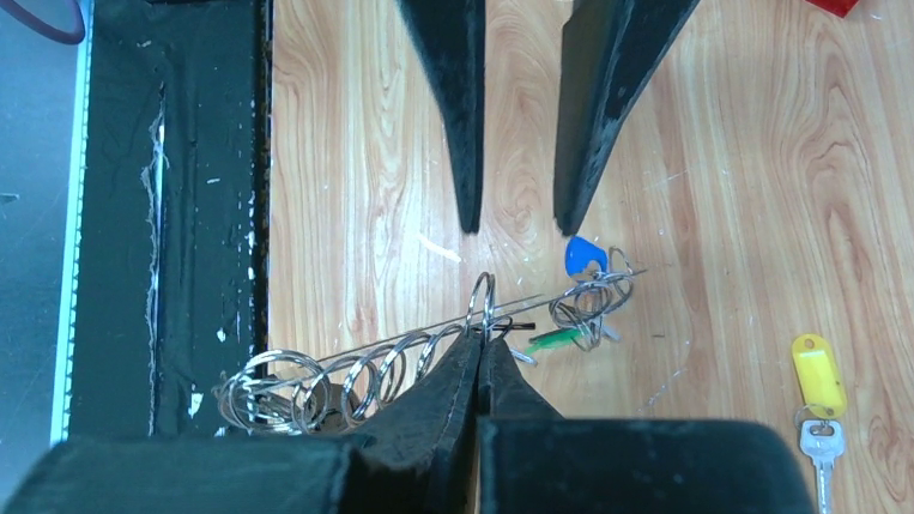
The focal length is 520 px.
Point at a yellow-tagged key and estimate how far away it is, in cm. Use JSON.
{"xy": [823, 392], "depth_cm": 29.1}
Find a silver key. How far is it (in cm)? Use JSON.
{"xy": [823, 442], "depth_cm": 28.8}
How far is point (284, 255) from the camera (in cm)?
33.1
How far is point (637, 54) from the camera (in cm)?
9.9
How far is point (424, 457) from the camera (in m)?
0.064
